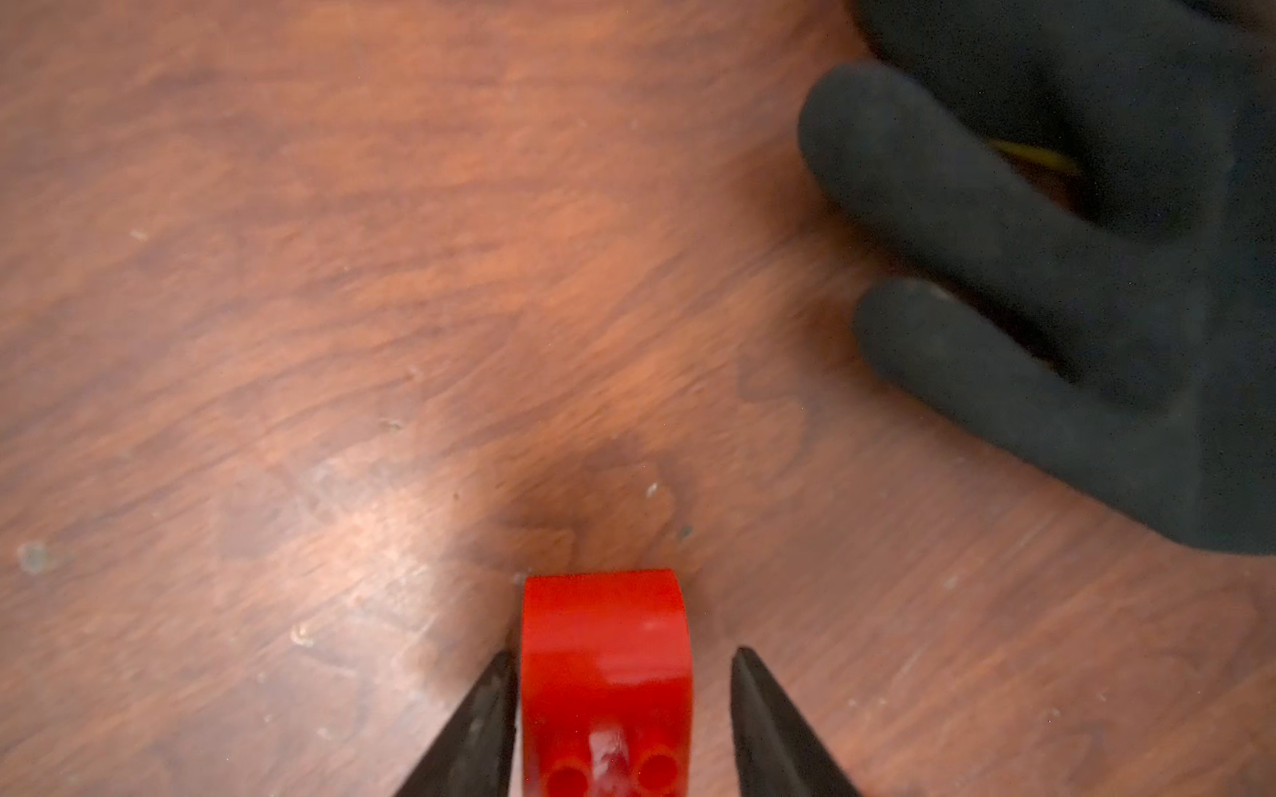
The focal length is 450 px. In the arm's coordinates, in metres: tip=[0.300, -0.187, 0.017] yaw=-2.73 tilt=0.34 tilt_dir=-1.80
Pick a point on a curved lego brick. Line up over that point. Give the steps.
Curved lego brick: pixel (601, 622)
Going straight down, the gripper lands at: (628, 663)
Offset right in the image ≈ -0.007 m
Offset up in the image ≈ 0.017 m
Image right, in the arm's axes = (cos(yaw), sin(yaw)) = (cos(-2.73), sin(-2.73)) = (-0.916, -0.400)
Image up, in the arm's axes = (-sin(yaw), cos(yaw)) = (0.400, -0.916)
Move = offset right * image right + offset up * image up = -0.007 * (-0.916, -0.400) + 0.017 * (0.400, -0.916) = (0.013, -0.013) m
Target = tip + move = (0.300, -0.187) + (0.013, -0.013) = (0.313, -0.200) m
Distance to move = sqrt(0.013^2 + (-0.013)^2) = 0.018 m
Already lined up (within 0.02 m)? 0.018 < 0.02, so yes
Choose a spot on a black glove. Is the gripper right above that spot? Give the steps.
Black glove: pixel (1070, 275)
Going straight down, the gripper lands at: (628, 663)
Offset right in the image ≈ 0.075 m
Offset up in the image ≈ 0.074 m
Image right, in the arm's axes = (cos(yaw), sin(yaw)) = (cos(-2.73), sin(-2.73)) = (-0.916, -0.400)
Image up, in the arm's axes = (-sin(yaw), cos(yaw)) = (0.400, -0.916)
Move = offset right * image right + offset up * image up = 0.075 * (-0.916, -0.400) + 0.074 * (0.400, -0.916) = (-0.039, -0.098) m
Target = tip + move = (0.300, -0.187) + (-0.039, -0.098) = (0.261, -0.285) m
Distance to move = sqrt((-0.039)^2 + (-0.098)^2) = 0.105 m
Lined up (within 0.02 m)? 0.105 >= 0.02, so no
